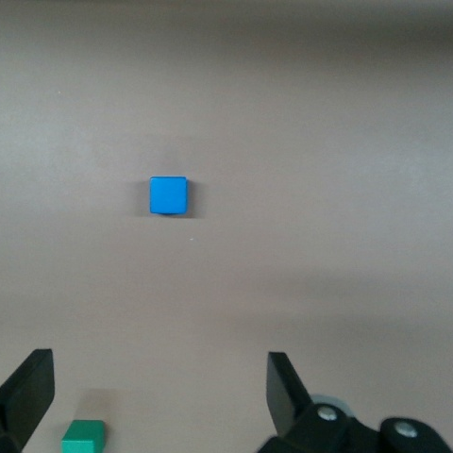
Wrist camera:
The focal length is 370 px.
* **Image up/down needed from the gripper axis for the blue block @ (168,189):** Up.
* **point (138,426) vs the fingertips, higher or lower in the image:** Lower.
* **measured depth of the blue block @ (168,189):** 49.3 centimeters.
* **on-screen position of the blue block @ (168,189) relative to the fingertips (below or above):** Above.
